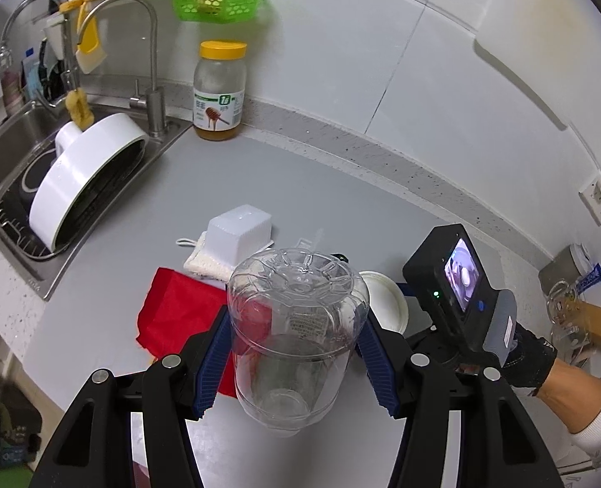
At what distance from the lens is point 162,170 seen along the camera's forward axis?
0.347 m

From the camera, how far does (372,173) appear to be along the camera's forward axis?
1.531 ft

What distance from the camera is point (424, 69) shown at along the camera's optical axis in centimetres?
29.6

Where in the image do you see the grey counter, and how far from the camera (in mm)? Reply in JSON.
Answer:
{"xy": [251, 181], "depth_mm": 376}

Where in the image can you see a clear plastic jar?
[296,332]

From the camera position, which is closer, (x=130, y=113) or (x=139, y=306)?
(x=139, y=306)

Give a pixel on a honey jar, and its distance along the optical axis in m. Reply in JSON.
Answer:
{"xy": [219, 90], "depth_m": 0.328}

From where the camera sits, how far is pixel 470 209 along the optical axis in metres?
0.451

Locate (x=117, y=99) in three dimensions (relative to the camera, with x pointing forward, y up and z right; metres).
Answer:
(0.440, 0.362, -0.453)

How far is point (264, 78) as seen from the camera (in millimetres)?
385

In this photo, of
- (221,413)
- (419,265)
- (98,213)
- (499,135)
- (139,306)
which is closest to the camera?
(419,265)

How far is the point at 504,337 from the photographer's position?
0.480ft

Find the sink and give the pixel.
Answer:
[1, 162]

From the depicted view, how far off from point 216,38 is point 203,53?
3.99 inches

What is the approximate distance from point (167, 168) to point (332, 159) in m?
0.291

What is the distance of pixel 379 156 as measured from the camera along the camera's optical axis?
439mm

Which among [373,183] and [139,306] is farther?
[373,183]

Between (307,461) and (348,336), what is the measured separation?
0.685ft

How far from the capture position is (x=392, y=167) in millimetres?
446

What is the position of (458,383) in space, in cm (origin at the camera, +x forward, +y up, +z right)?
(6.2, -4.5, 5.1)

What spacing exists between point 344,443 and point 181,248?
29.3 centimetres
